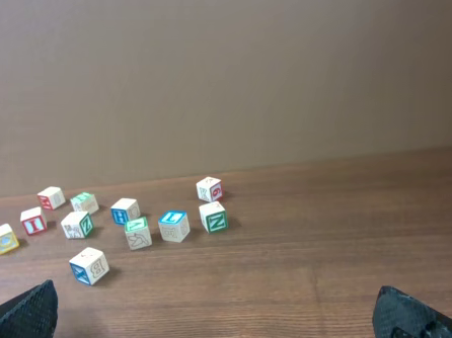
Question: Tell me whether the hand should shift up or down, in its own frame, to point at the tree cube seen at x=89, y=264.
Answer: down

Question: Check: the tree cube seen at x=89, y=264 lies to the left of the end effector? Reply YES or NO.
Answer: YES.

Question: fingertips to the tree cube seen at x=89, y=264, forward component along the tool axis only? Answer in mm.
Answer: 235

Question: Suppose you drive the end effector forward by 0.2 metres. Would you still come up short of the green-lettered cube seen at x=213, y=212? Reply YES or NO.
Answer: YES.

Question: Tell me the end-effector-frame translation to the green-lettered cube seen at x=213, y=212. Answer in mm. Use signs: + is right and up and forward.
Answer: (-6, -155, 321)

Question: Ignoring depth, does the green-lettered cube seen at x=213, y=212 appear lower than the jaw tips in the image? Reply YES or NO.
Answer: NO.

